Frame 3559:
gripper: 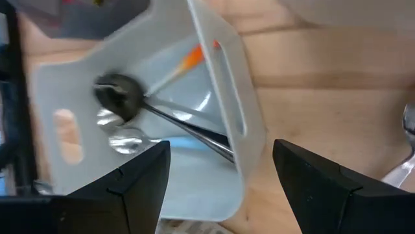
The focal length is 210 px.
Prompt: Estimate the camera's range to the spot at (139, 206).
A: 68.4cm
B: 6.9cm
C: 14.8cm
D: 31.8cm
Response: B

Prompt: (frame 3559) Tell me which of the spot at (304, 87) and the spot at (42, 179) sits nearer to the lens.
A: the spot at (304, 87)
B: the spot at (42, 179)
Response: A

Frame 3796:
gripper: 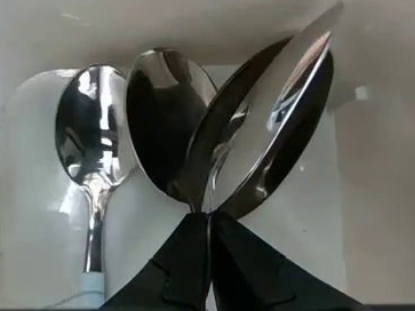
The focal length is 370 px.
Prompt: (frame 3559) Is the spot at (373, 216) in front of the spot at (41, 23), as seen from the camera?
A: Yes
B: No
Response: A

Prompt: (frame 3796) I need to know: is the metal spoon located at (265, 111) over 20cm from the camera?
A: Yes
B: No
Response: B

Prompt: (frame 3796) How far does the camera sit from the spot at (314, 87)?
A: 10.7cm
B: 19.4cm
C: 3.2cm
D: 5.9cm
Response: A

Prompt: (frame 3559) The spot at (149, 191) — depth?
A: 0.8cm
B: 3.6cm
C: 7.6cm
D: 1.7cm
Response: C

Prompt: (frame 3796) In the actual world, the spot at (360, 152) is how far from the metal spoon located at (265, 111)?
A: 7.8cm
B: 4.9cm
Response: B

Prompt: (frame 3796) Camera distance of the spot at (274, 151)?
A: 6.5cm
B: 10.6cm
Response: B

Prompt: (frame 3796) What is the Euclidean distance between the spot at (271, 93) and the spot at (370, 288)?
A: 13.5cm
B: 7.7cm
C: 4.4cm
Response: B

